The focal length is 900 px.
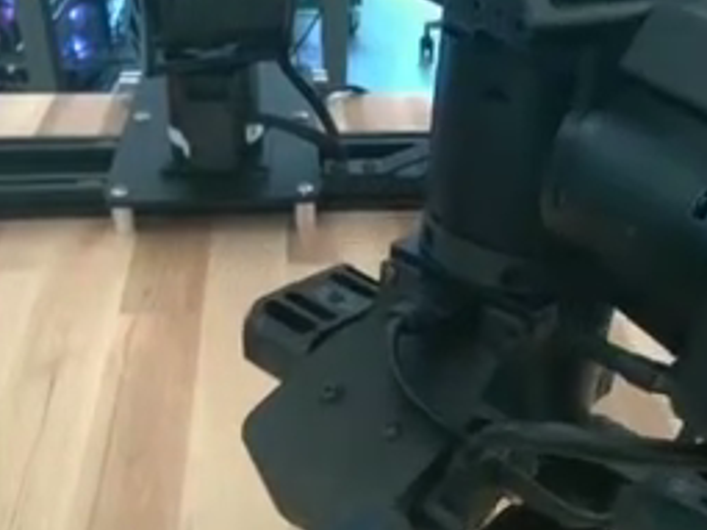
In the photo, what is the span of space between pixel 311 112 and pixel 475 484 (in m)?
0.417

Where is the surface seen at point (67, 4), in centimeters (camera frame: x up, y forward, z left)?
(55.7, 205.8, 60.8)

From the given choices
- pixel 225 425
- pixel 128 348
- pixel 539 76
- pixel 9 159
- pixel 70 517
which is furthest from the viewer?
pixel 9 159

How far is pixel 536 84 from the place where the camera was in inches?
7.82

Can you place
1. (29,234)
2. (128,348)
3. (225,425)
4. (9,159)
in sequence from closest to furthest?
(225,425) → (128,348) → (29,234) → (9,159)

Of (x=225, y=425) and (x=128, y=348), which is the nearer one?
(x=225, y=425)

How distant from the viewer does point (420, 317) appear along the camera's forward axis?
236mm

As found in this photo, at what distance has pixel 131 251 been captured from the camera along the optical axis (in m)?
0.529

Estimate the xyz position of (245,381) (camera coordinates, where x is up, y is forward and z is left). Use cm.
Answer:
(-5.6, 43.3, 5.1)

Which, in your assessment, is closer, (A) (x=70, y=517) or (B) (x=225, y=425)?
(A) (x=70, y=517)

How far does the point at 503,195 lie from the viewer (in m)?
0.213

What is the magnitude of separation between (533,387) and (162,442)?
21.8 centimetres

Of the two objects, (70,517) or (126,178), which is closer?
(70,517)

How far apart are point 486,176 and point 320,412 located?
71mm

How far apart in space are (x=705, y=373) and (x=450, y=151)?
9.1cm

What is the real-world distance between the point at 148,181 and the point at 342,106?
194 millimetres

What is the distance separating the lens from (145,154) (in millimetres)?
574

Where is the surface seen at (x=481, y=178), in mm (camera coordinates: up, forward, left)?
(20, 215, -31)

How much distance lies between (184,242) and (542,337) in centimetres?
35.0

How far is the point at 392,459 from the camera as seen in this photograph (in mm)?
209

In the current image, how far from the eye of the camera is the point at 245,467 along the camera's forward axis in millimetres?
384

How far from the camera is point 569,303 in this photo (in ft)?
0.726

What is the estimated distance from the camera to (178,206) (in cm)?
53.9
